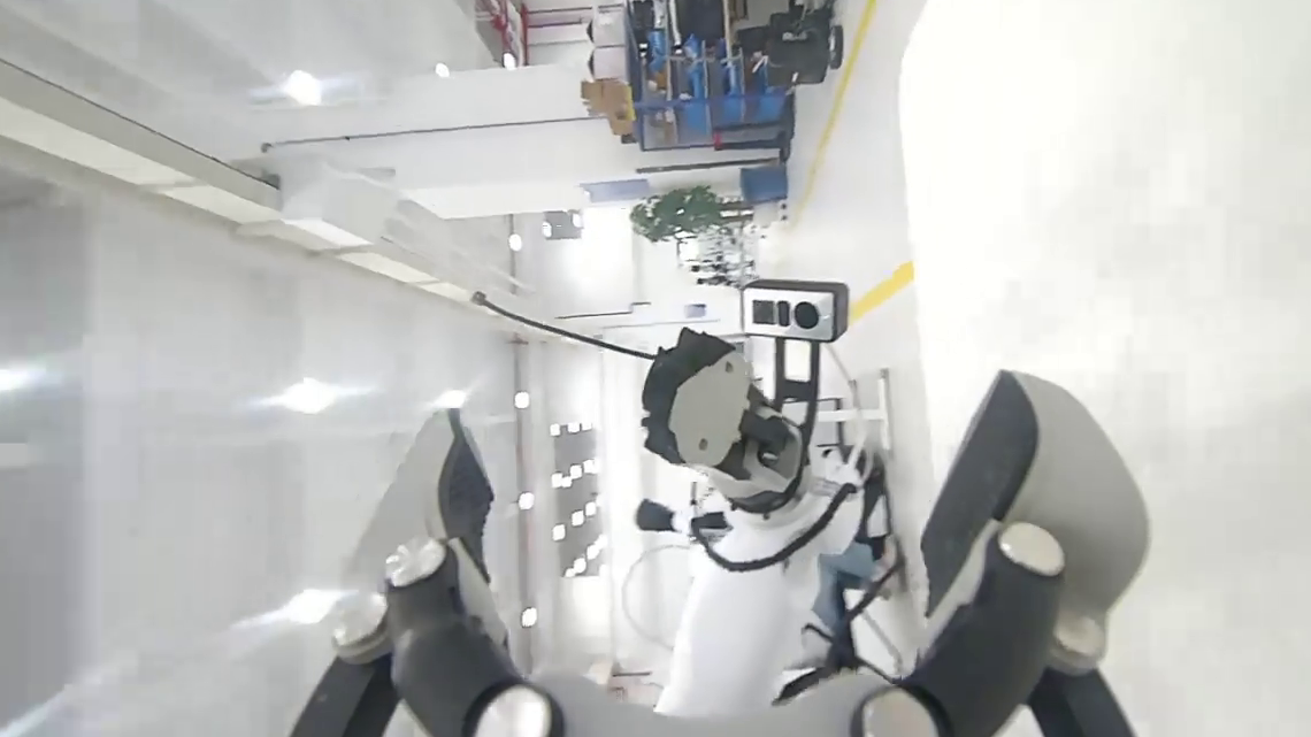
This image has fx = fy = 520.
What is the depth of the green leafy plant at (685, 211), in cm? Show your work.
Physical size ≈ 112.6 cm
Opposite edges: (633, 224), (725, 202)
Apparent size = √((725 - 633)² + (224 - 202)²) = 95 px
Depth = focal length × physical size / apparent size = 520 × 112.6 / 95 = 616.3 cm
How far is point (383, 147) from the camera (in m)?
5.35
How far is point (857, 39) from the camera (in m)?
3.03
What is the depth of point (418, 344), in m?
5.95
